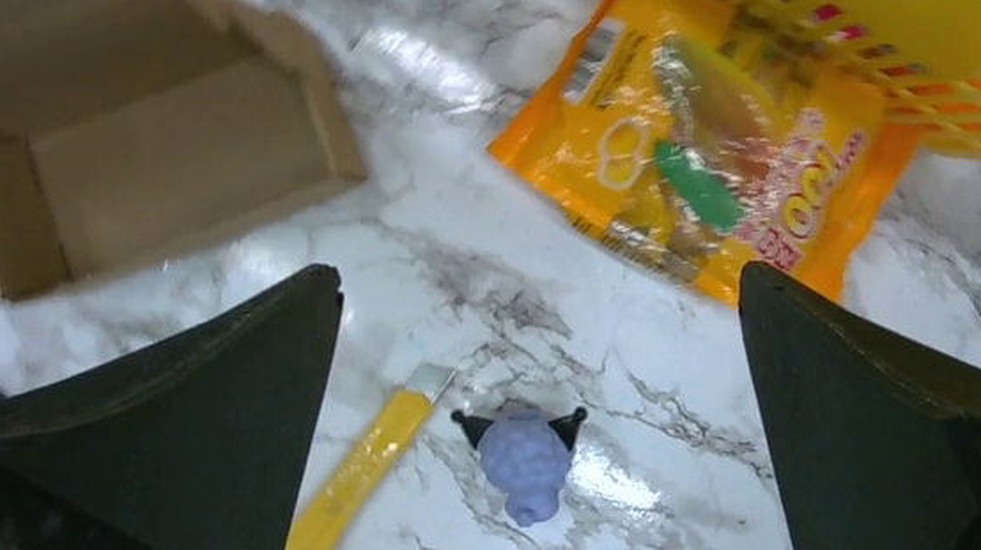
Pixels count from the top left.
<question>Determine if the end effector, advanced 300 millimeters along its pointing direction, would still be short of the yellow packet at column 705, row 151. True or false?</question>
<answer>False</answer>
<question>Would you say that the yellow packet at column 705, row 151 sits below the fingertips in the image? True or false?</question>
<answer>False</answer>
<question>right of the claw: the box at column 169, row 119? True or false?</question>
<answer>False</answer>
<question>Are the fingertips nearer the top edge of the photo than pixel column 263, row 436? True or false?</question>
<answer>True</answer>
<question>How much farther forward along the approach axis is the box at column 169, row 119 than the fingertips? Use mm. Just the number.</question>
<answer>204</answer>
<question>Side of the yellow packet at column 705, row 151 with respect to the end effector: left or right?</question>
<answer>right</answer>
